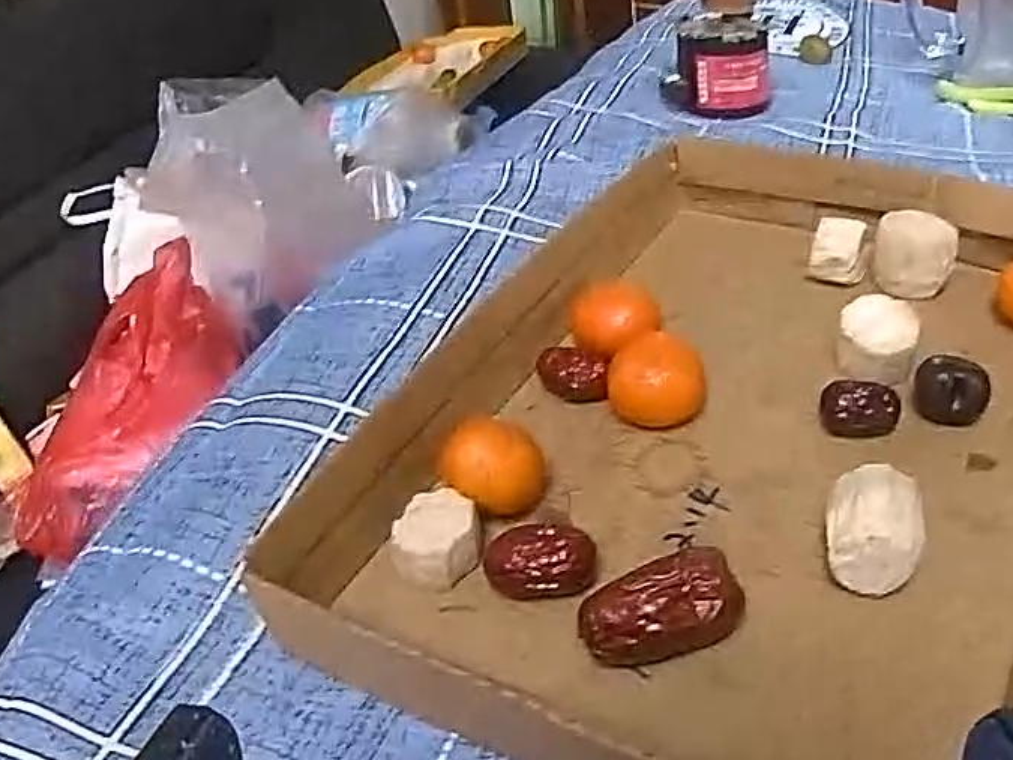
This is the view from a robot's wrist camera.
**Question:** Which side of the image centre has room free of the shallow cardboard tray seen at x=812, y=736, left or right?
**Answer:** left

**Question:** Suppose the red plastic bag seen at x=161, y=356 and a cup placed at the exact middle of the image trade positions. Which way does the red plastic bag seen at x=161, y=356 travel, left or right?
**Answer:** right

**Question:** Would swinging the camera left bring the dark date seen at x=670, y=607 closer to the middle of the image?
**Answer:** no

